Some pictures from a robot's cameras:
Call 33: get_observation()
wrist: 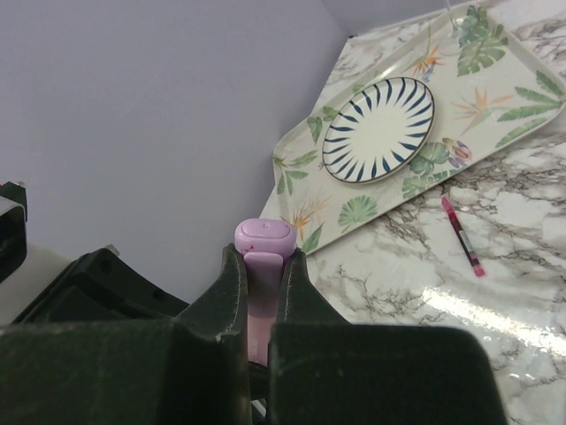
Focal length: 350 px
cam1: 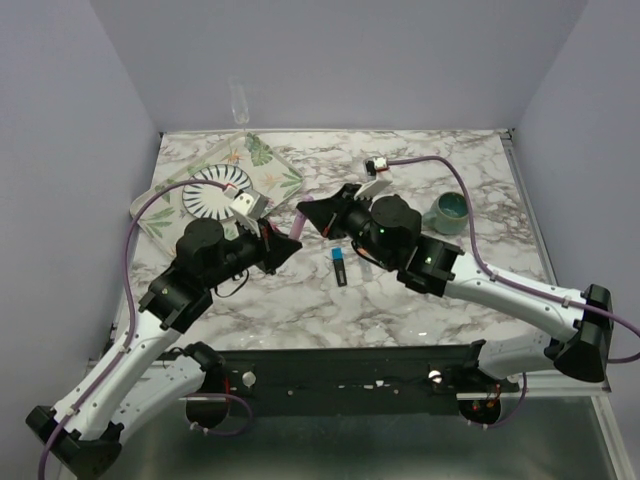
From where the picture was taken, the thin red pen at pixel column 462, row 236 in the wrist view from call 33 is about 0.420 metres away.
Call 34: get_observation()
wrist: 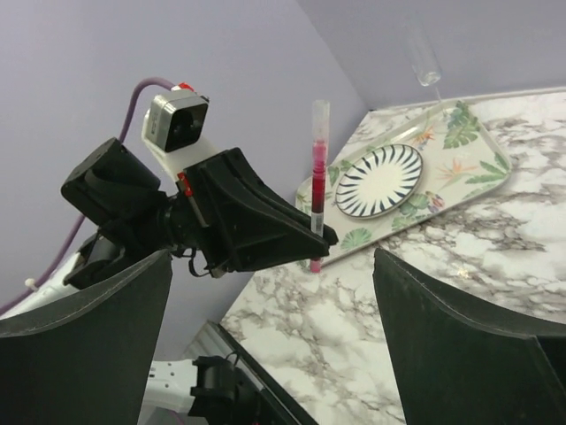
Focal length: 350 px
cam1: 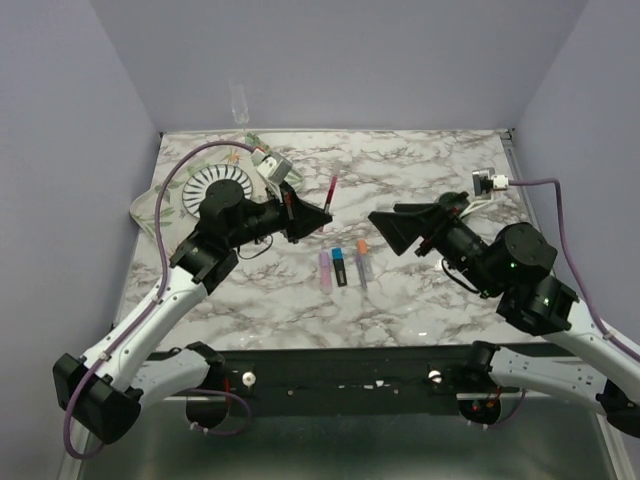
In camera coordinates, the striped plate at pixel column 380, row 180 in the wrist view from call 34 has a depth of 0.755 metres.
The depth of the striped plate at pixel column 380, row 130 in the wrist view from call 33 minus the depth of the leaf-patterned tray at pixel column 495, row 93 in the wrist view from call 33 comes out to 0.101 metres.
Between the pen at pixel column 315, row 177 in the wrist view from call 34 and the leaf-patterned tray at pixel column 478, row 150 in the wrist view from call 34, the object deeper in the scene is the leaf-patterned tray.
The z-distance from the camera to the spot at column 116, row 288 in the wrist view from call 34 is 0.102 metres.
